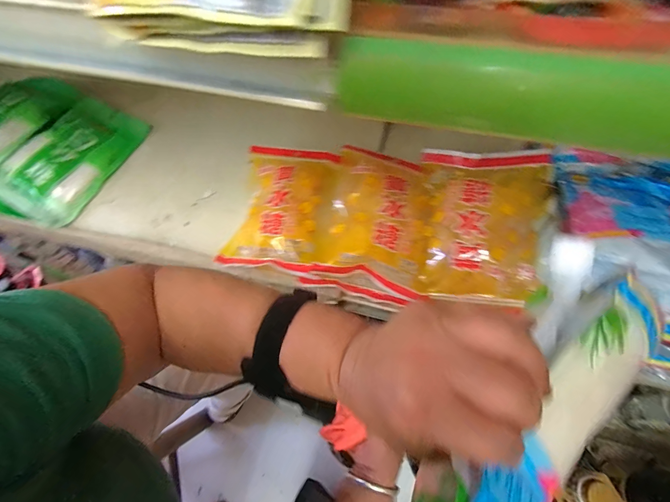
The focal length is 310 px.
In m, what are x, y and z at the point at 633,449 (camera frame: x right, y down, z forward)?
(0.570, 0.379, 0.600)

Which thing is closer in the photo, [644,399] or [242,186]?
[242,186]

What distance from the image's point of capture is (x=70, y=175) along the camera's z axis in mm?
522

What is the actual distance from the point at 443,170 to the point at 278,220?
0.765 feet

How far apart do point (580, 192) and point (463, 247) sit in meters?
0.19

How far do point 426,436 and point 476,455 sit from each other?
0.02 meters

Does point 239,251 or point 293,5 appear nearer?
point 293,5

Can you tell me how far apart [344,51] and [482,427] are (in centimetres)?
19.6

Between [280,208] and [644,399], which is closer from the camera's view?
[280,208]

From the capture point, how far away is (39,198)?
0.50 meters

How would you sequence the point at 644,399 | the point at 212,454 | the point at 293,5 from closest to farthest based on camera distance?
the point at 293,5 → the point at 644,399 → the point at 212,454

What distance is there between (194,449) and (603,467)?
0.89 meters

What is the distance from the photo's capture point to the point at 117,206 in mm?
521

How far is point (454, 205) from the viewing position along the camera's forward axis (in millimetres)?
385

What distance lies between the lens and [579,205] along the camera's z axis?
1.322ft

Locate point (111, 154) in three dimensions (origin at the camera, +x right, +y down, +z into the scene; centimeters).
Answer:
(-39.1, -16.8, 54.8)

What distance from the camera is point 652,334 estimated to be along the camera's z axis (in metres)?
0.20

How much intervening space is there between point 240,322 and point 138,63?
7.60 inches

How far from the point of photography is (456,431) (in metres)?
0.14

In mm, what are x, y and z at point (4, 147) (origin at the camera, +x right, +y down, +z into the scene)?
(-534, -166, 506)

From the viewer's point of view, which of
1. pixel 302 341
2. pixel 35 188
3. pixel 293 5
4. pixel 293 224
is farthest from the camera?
pixel 35 188

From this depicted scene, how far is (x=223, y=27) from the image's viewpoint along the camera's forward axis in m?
0.15

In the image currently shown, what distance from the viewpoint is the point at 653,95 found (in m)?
0.15
